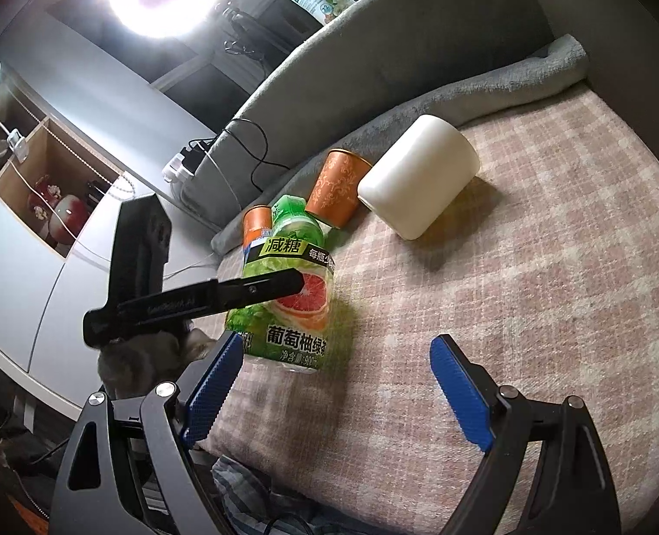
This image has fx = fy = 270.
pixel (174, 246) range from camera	648 mm
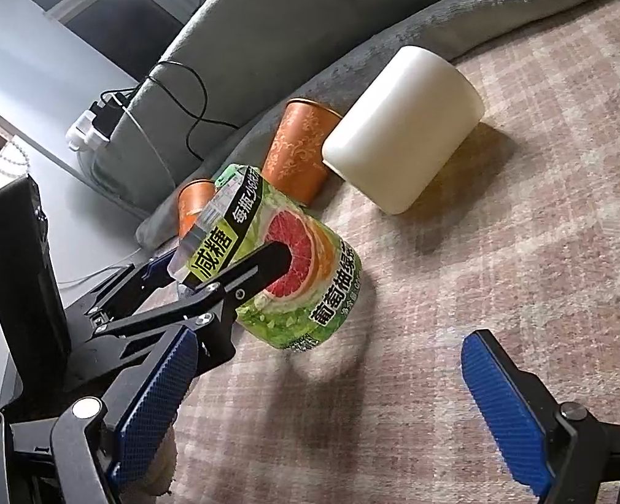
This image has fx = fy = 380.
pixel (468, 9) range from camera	243 mm
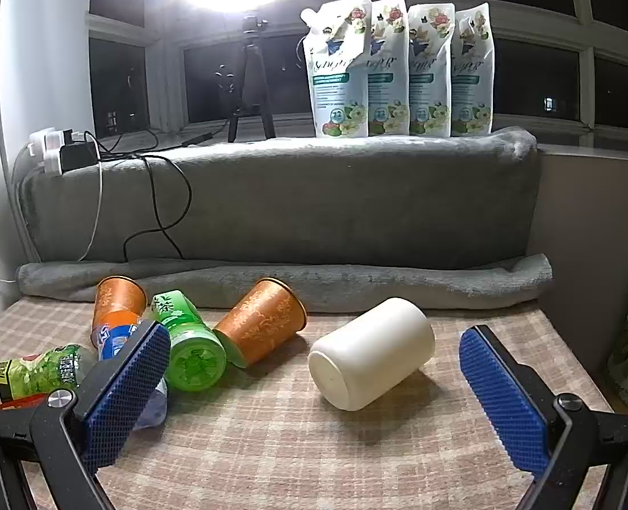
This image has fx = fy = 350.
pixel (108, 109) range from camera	855 mm
